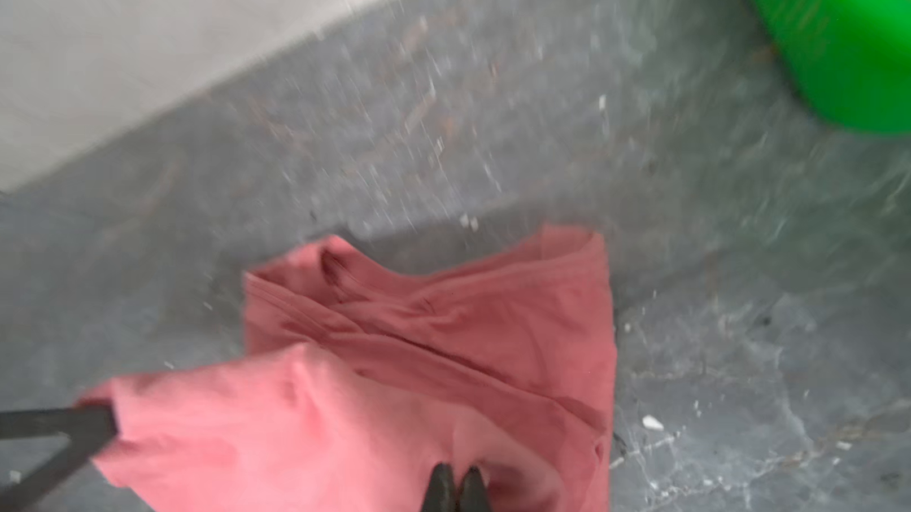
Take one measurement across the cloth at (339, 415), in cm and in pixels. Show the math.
Real size ≈ 23.3 cm
Edge pixels: (116, 415), (611, 415)
Size in the image = 611 − 116 = 495 px
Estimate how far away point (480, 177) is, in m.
0.257
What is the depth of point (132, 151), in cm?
41.6
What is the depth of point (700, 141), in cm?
21.4
